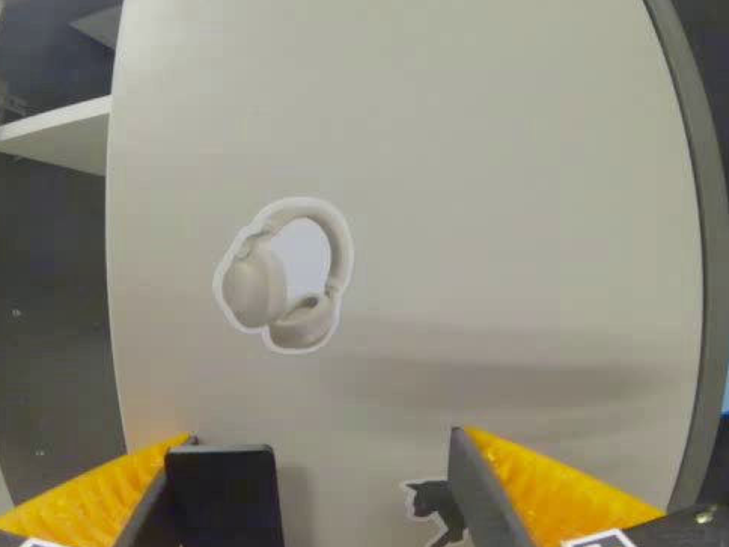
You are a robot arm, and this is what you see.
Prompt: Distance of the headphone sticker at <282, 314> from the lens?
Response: Estimated at 0.168 metres.

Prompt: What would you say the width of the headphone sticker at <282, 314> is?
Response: I'd estimate 0.047 metres.

